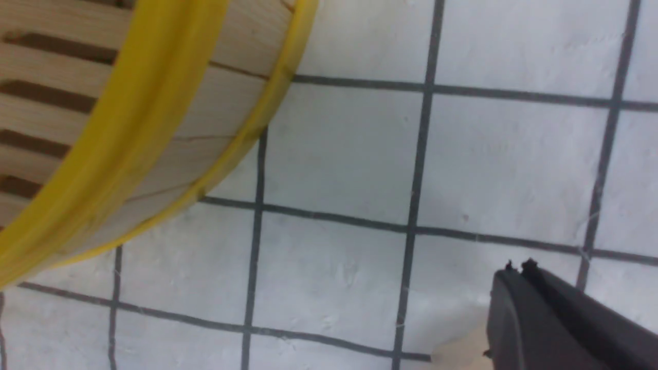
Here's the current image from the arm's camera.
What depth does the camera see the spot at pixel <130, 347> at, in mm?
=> 166 millimeters
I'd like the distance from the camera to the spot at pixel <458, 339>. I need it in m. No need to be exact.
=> 0.14 meters
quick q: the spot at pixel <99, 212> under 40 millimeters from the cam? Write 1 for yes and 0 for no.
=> 0
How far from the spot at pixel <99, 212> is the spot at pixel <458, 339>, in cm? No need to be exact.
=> 11 centimeters
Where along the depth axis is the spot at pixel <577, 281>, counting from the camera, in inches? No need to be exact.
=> 5 inches
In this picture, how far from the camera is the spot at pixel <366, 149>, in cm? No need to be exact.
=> 14 centimeters
